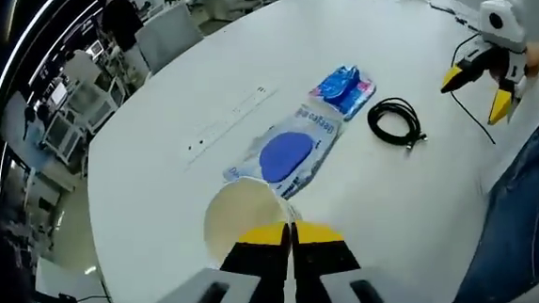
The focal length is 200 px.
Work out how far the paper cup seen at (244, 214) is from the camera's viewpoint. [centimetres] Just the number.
14.2

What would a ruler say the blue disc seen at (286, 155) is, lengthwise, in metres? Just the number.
0.107

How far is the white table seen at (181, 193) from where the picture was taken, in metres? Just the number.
0.355

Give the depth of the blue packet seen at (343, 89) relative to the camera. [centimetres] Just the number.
40.1

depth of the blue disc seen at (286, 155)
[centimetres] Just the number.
35.0

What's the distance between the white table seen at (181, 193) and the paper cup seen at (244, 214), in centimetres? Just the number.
29.3

